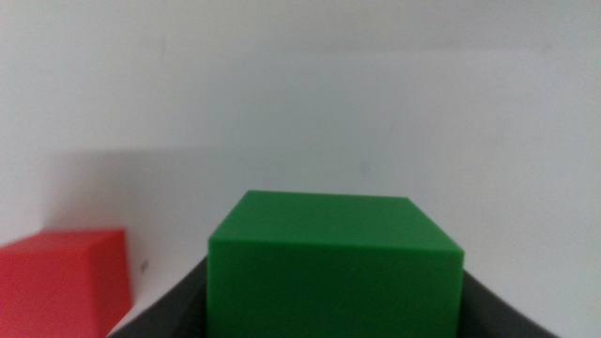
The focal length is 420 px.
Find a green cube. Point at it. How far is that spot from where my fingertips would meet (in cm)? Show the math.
Where the fingertips would meet: at (320, 285), depth ≈ 11.9 cm
Green cube: at (336, 266), depth ≈ 8.9 cm
Ahead = object depth - fingertip depth = 8.9 - 11.9 = -3.0 cm
Right of the fingertips ≈ 0.2 cm
Down from the fingertips ≈ -1.2 cm
Total distance = √(ahead² + right² + down²) = √((-3.0)² + 0.2² + (-1.2)²) = 3.2 cm
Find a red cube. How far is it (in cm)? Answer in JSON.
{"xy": [66, 294], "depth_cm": 19.6}
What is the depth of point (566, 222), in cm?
25.0
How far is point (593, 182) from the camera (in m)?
0.249
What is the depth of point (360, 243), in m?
0.091
